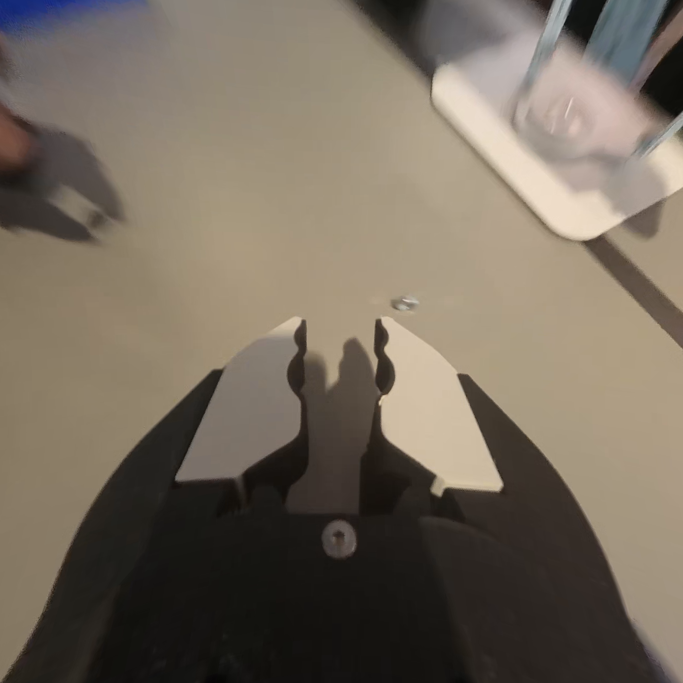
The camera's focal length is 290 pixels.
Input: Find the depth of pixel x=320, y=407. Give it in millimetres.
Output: about 205 millimetres
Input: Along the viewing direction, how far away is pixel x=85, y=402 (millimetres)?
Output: about 203 millimetres
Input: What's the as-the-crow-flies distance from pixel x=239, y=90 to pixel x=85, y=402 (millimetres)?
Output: about 318 millimetres
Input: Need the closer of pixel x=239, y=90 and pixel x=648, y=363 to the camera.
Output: pixel x=648, y=363
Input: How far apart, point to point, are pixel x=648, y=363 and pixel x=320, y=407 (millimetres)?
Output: about 251 millimetres
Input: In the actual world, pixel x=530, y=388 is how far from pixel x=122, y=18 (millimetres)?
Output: about 554 millimetres
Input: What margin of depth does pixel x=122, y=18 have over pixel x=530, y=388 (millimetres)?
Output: about 104 millimetres
